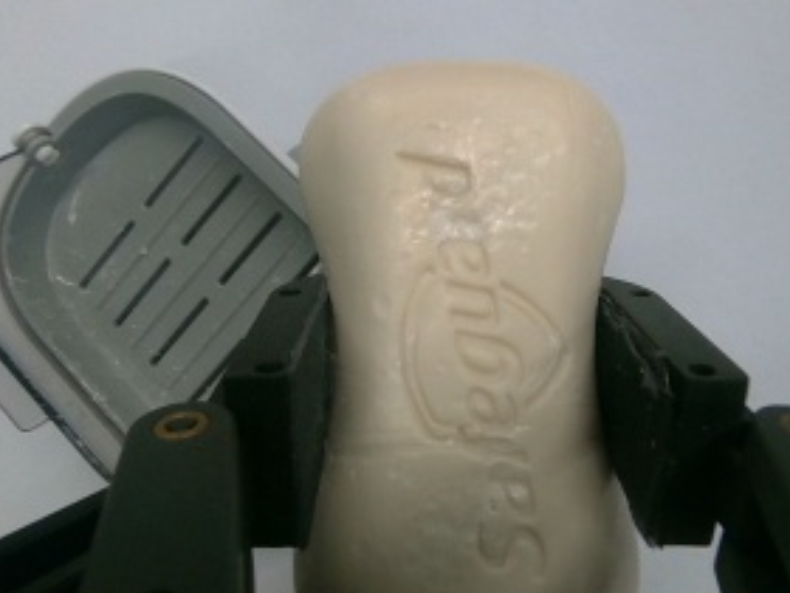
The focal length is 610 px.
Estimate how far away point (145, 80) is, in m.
0.16
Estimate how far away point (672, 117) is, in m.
0.21
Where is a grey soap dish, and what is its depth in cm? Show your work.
Pixel: (119, 241)
Edge pixels: (1, 357), (257, 141)
Apparent span = √((257 - 1)² + (357 - 141)²) = 335 px
Real span ≈ 9.2 cm
Depth = focal length · real span / apparent span = 610 · 9.2 / 335 = 16.8 cm
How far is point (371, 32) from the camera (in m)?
0.22
